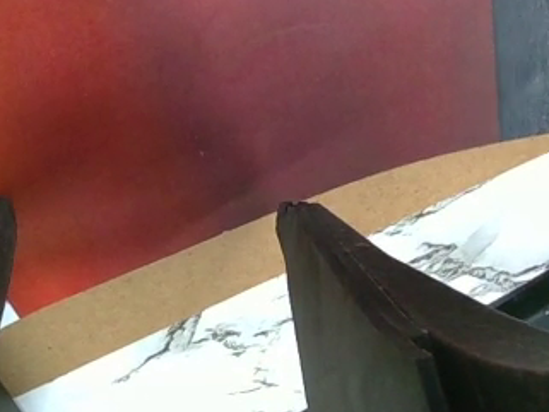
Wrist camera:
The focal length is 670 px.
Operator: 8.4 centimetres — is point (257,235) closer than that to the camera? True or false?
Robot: false
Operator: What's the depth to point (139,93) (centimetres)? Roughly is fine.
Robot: 14
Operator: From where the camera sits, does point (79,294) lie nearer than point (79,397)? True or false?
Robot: true
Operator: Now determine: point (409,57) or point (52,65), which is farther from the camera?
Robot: point (409,57)
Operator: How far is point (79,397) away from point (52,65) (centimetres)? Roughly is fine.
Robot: 11
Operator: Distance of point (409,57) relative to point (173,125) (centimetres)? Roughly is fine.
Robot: 6
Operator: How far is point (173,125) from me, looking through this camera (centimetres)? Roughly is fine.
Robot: 15
